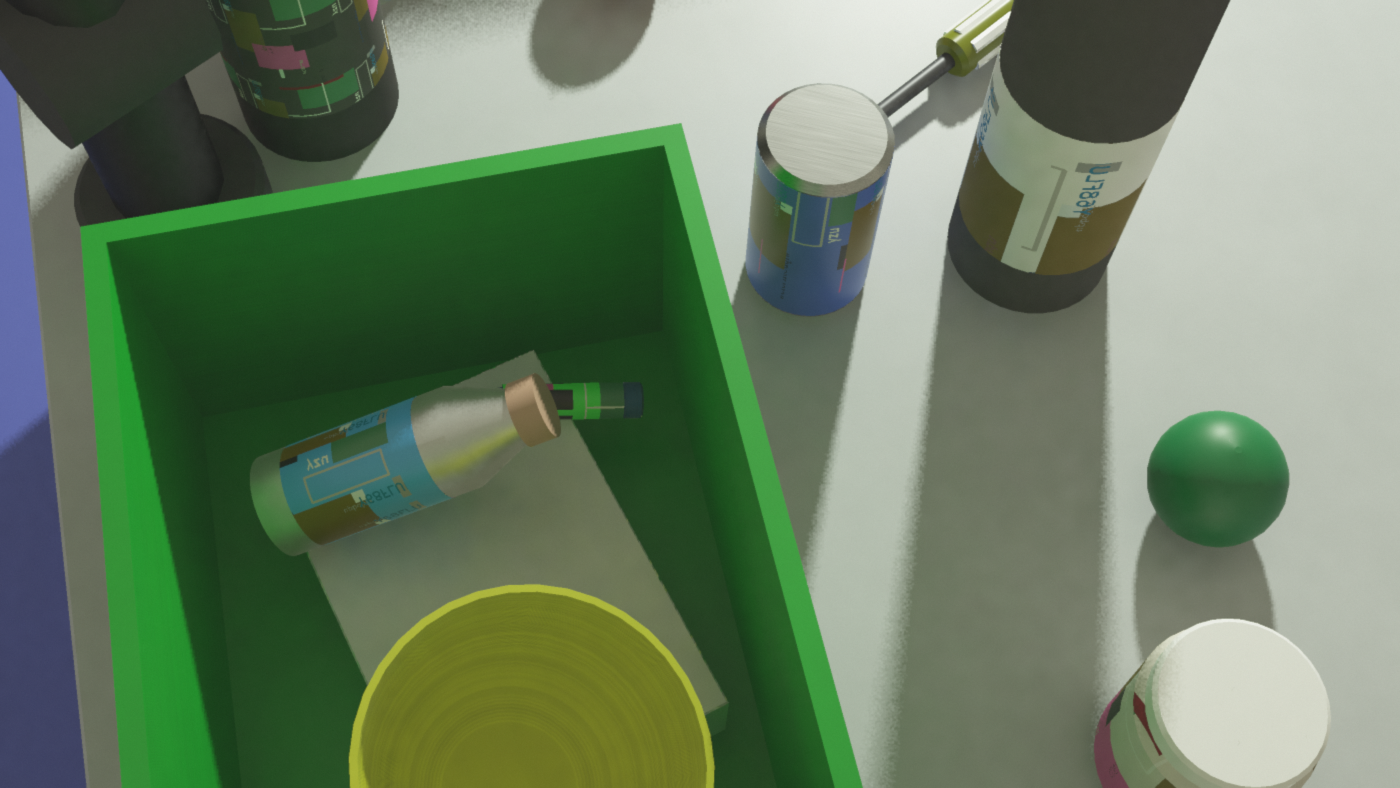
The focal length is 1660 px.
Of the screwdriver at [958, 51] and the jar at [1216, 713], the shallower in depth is the jar.
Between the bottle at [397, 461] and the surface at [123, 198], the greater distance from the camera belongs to the surface at [123, 198].
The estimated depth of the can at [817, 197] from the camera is 78 cm.
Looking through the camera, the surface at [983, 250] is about 86 cm away.
